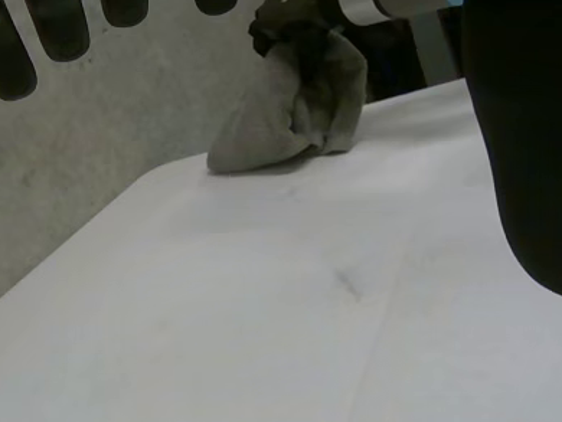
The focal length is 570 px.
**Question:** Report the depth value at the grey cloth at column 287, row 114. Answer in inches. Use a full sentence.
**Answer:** The depth of the grey cloth at column 287, row 114 is 25.4 in.

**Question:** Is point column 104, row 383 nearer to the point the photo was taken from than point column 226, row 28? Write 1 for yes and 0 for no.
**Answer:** 1

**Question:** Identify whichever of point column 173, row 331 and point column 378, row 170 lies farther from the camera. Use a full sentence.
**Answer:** Out of point column 173, row 331 and point column 378, row 170, the one further from the camera is point column 378, row 170.

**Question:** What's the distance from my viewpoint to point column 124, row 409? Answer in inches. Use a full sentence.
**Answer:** Point column 124, row 409 has a depth from the camera of 14.9 in.

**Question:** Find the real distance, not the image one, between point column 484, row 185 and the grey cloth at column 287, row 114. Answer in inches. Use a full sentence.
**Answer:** Between point column 484, row 185 and the grey cloth at column 287, row 114, the distance is 9.9 in.

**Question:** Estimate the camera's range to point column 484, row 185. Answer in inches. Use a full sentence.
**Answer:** Point column 484, row 185 lies at roughly 18.3 in from the camera.

